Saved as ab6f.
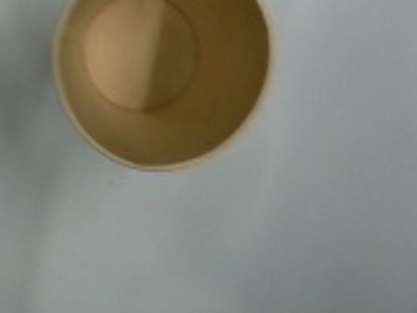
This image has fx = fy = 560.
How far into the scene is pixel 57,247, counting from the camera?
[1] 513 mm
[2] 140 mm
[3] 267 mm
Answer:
[3]
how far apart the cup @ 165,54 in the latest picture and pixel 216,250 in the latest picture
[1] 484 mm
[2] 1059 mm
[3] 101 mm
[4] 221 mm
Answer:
[3]
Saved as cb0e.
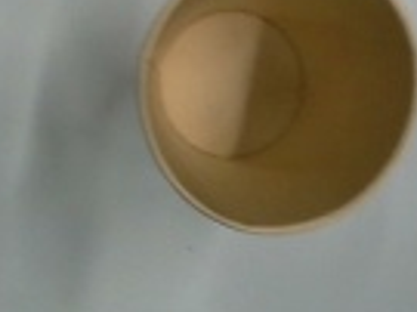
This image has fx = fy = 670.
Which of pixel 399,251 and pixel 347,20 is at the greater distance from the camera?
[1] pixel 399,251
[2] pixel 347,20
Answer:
[1]
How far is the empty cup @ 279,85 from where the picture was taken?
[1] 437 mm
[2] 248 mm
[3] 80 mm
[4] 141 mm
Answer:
[2]
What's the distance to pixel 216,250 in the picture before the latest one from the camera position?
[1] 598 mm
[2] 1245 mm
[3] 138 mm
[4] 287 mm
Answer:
[4]
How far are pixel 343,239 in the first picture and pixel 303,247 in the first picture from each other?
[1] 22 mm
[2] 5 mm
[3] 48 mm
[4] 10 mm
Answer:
[1]
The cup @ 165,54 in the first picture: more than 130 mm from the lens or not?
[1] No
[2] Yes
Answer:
[2]
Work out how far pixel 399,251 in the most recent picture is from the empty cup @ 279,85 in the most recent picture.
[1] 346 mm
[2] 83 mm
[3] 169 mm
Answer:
[2]
